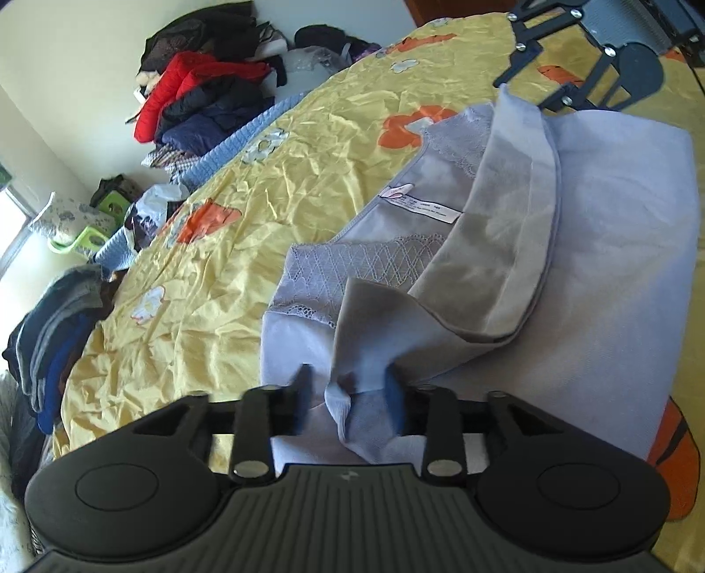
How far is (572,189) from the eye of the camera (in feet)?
0.591

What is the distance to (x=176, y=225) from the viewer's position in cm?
51.2

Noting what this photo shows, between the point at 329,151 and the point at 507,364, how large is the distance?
33.9 cm

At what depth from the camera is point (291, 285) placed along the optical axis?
24.4 cm

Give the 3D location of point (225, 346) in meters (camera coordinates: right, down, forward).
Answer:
(-0.096, 0.042, 0.249)

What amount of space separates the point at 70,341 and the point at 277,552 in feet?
1.853

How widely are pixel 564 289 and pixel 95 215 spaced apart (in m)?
2.231

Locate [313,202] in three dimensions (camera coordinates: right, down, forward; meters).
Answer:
(-0.034, -0.090, 0.318)

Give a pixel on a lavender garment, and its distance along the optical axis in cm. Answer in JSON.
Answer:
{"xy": [608, 247], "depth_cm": 14.7}

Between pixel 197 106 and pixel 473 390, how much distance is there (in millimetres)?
1487

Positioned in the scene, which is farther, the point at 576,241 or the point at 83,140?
the point at 83,140

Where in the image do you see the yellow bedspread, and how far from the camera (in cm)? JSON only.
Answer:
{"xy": [273, 185], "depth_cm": 39.7}

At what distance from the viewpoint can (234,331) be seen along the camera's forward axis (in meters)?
0.257

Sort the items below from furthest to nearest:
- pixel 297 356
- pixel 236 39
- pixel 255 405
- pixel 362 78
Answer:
pixel 236 39
pixel 362 78
pixel 297 356
pixel 255 405

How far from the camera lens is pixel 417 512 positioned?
0.157 feet

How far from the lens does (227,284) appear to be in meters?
0.309

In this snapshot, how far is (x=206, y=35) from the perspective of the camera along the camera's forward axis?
1128 millimetres

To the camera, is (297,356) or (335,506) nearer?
(335,506)

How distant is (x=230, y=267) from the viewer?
0.326m
